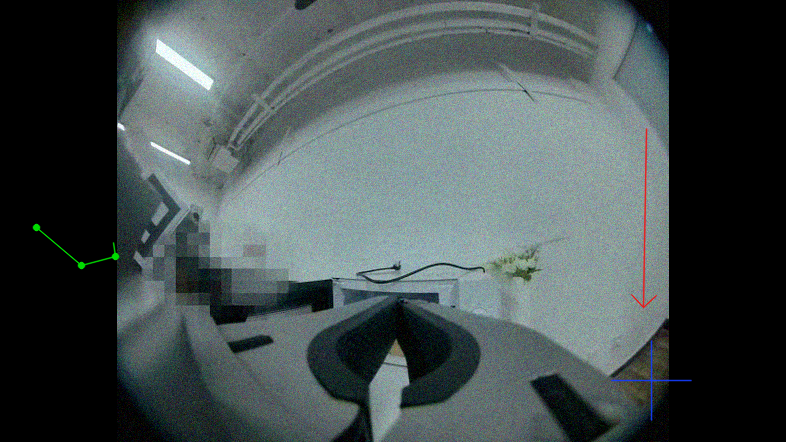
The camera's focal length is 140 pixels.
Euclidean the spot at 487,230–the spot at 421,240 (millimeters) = 325
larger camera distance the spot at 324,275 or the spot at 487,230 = spot at 324,275
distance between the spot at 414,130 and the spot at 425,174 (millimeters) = 389
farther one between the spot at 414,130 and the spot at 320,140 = spot at 320,140
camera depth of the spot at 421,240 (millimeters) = 705
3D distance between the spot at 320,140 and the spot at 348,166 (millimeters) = 647
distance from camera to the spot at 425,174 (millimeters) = 795
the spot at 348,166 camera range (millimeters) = 1028
